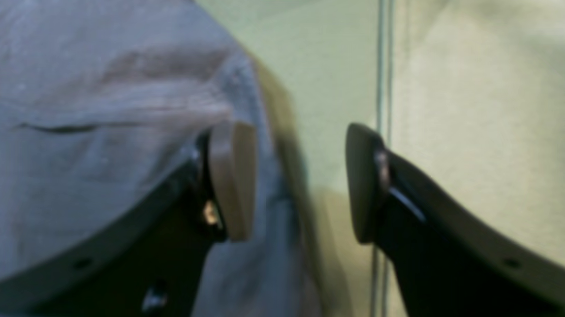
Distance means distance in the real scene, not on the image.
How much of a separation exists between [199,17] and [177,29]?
17 mm

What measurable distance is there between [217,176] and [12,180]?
0.146 m

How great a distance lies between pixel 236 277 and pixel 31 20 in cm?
22.2

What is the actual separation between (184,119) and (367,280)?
5.00 inches

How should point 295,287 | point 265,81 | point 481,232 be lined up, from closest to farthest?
point 481,232
point 295,287
point 265,81

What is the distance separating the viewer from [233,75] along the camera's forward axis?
0.529 ft

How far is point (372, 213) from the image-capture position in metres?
0.088

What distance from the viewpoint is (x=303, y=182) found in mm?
154

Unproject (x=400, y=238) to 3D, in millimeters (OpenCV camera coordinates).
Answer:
(34, 23, 79)

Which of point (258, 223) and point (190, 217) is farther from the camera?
point (258, 223)

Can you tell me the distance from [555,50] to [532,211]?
102 millimetres

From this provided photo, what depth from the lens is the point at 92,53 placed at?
0.188m

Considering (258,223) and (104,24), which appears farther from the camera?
(104,24)

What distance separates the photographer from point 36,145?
0.163 meters

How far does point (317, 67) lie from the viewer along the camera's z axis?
173mm

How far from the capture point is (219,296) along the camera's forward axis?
131mm

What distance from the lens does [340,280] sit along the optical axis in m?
0.139

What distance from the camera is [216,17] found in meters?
0.188

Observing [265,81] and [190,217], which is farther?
[265,81]

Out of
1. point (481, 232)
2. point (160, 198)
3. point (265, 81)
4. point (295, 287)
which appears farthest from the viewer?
point (265, 81)

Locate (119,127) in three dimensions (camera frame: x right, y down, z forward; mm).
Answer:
(-87, -16, 157)

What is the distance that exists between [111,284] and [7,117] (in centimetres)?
18.8

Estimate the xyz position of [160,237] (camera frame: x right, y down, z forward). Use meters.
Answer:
(-0.030, 0.020, 0.071)
